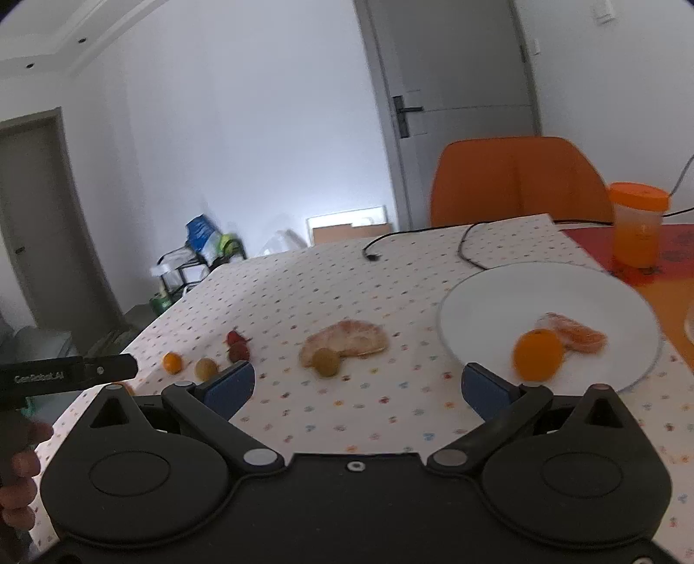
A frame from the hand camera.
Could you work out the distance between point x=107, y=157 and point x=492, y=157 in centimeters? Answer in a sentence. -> My estimate is 263.5 centimeters.
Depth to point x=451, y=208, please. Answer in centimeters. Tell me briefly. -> 70.0 centimeters from the camera.
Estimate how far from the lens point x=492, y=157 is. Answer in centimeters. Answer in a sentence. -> The camera is 70.9 centimeters from point x=492, y=157.
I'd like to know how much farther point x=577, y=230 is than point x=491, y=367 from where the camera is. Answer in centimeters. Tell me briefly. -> by 24.1 centimeters
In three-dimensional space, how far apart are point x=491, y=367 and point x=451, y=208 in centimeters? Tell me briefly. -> About 53.2 centimeters.
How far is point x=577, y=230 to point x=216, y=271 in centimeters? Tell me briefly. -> ~71.8 centimeters
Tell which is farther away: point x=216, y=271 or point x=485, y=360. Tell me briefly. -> Probably point x=216, y=271.
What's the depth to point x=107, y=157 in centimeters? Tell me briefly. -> 182.7 centimeters.
